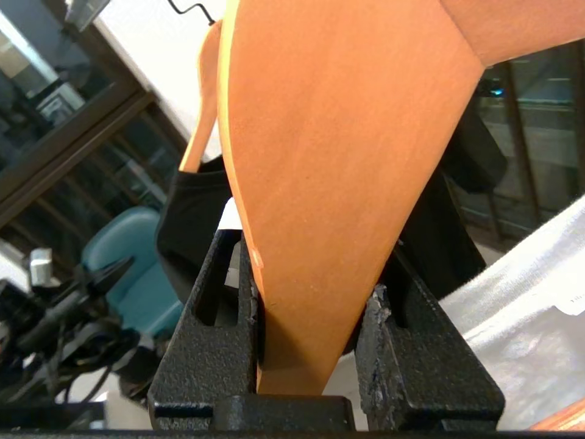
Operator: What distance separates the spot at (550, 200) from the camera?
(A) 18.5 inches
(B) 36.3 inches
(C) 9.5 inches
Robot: (B)
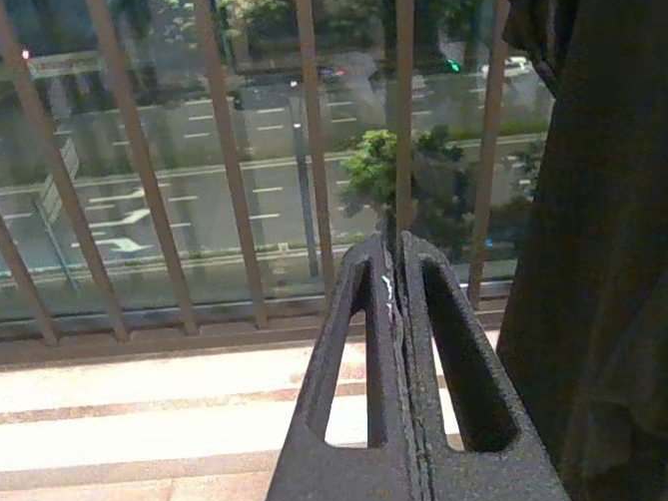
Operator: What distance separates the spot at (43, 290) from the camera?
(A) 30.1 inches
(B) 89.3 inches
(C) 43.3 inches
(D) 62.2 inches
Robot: (C)
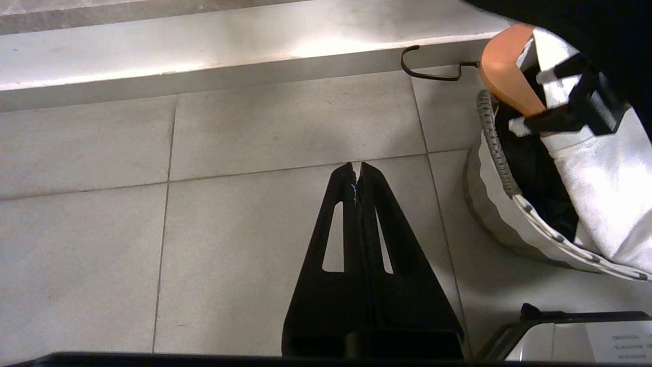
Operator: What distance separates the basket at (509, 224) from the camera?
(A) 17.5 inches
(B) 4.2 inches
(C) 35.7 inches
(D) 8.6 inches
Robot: (A)
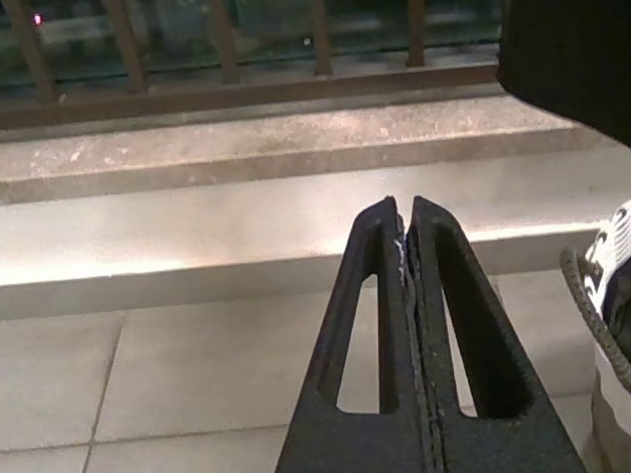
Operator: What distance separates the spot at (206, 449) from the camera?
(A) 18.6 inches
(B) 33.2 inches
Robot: (B)
